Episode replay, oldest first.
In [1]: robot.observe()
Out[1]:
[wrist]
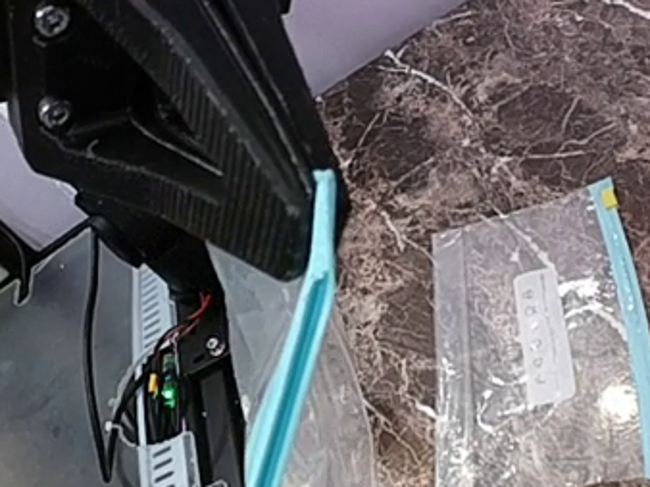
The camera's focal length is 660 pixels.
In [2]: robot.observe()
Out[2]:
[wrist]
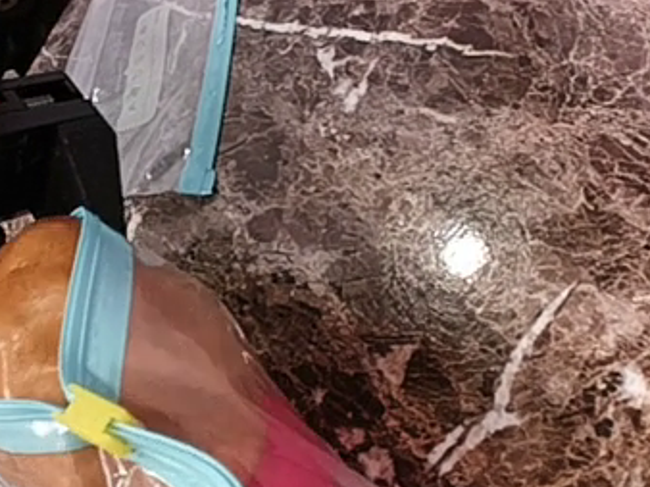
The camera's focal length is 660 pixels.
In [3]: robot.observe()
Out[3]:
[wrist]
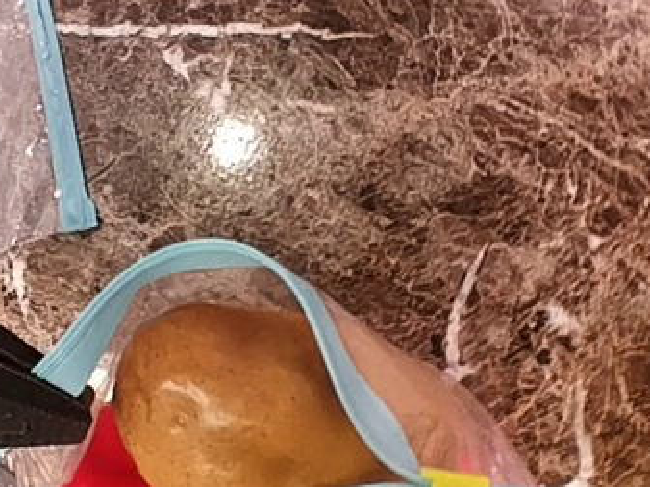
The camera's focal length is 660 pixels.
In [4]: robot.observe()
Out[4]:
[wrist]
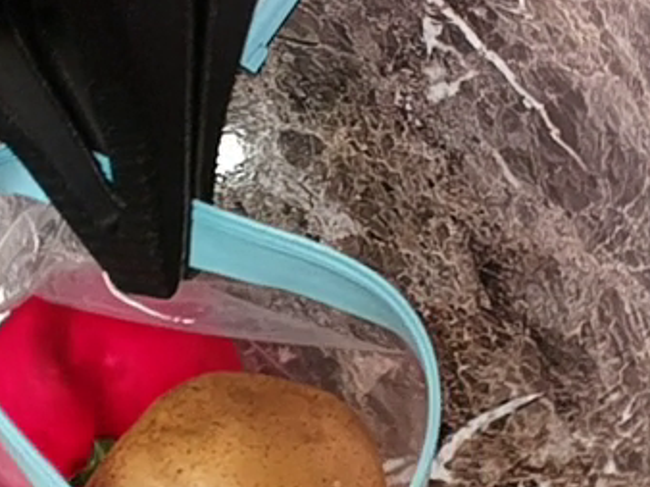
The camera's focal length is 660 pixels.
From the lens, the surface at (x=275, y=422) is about 4.4 in away.
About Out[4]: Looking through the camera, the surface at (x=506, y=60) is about 10.7 in away.
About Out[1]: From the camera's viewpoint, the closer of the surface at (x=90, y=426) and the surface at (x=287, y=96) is the surface at (x=287, y=96).
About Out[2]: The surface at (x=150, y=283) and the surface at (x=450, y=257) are 4.6 in apart.
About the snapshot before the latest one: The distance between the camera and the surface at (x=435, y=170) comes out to 9.7 in.
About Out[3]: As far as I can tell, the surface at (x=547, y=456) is 8.8 in from the camera.
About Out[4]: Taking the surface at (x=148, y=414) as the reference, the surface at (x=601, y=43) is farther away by 6.8 in.
